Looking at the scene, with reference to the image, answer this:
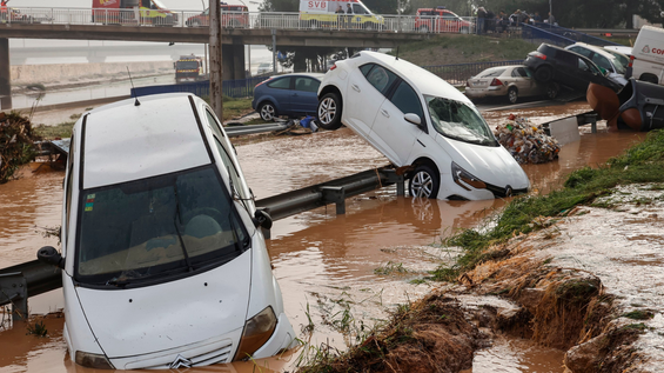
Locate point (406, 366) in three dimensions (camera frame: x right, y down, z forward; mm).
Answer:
(451, 1093, 4400)

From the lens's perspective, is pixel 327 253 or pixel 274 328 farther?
pixel 327 253

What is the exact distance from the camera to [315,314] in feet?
21.5

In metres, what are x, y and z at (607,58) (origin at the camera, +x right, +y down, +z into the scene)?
(10.57, -4.93, 27.61)

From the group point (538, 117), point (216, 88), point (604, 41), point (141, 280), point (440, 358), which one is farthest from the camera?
point (604, 41)

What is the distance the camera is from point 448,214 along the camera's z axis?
10.9 metres

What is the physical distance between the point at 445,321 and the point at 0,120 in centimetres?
1349

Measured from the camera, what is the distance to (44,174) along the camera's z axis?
1623 cm

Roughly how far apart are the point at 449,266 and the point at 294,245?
2.44m

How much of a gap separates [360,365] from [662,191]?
6.17 m

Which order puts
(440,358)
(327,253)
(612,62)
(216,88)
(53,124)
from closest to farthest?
(440,358) < (327,253) < (216,88) < (612,62) < (53,124)

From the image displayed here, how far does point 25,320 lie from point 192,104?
2602 millimetres

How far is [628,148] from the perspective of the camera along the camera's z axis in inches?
616

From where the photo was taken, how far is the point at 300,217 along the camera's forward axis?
37.8 feet

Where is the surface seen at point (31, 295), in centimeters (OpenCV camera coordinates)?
(-288, 105, 701)

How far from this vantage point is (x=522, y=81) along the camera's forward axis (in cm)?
2772

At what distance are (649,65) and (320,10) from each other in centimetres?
3036

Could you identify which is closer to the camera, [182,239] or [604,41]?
[182,239]

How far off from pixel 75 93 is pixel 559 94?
55598 millimetres

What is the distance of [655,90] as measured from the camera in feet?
62.6

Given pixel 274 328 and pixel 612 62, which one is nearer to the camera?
pixel 274 328

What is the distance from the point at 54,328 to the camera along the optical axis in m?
6.68

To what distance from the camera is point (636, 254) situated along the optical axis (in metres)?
6.10
